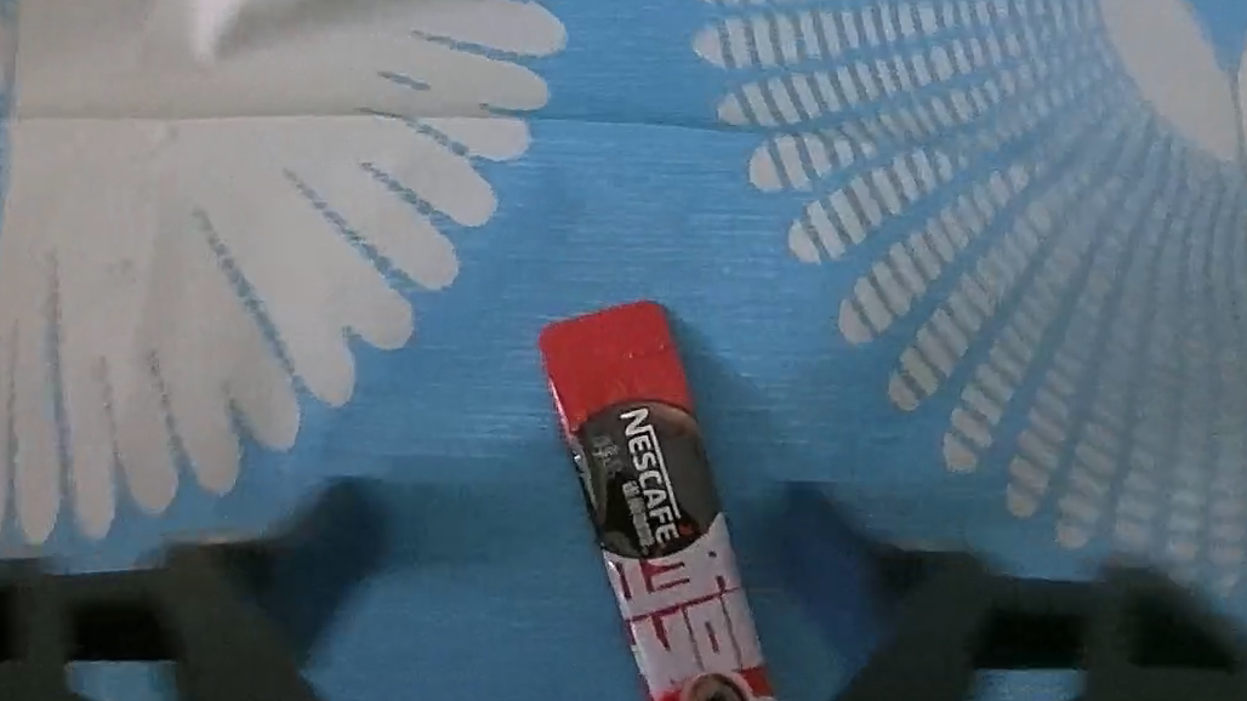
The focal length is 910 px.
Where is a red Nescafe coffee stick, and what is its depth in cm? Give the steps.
Position in the image: (621, 398)
Opposite edges: (606, 565), (728, 530)
Size in the image = sqrt((728 - 606)^2 + (565 - 530)^2) = 127 px
Actual size: about 2.2 cm
Distance from the camera = focal length * actual size / size in the image = 910 * 2.2 / 127 = 15.8 cm
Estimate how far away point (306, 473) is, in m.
0.16
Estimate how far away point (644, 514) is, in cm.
15.5
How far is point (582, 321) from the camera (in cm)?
16.7
